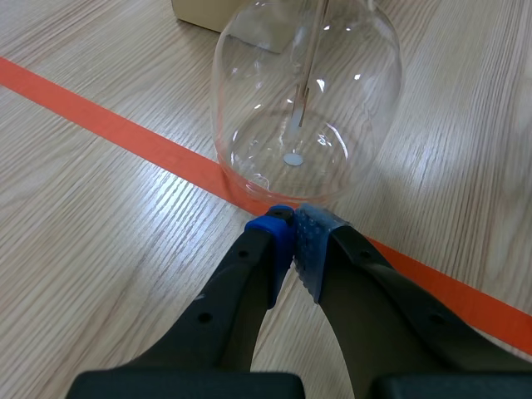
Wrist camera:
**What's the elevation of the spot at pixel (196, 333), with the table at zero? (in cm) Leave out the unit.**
9.8

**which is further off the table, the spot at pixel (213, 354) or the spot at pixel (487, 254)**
spot at pixel (213, 354)

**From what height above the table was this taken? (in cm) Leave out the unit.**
16.7

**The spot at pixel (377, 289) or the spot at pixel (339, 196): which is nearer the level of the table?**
spot at pixel (339, 196)

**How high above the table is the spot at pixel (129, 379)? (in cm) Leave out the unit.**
11.6

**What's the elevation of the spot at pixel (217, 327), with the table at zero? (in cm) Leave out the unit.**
9.7

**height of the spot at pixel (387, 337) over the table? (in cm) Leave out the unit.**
8.9

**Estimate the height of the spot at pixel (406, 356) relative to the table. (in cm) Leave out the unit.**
9.5

